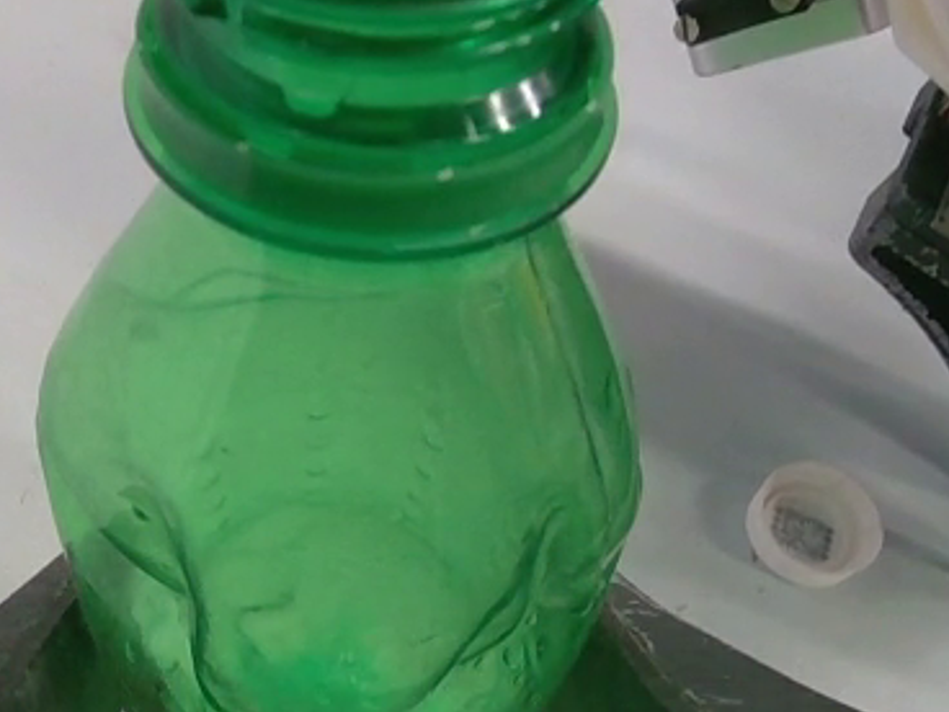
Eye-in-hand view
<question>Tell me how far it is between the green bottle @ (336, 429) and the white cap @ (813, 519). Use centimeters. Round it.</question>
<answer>approx. 21 cm</answer>
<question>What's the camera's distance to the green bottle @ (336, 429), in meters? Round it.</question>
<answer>approx. 0.08 m</answer>
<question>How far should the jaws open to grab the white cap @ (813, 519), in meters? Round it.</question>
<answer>approx. 0.03 m</answer>
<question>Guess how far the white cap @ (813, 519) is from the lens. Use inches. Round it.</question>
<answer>approx. 10 in</answer>
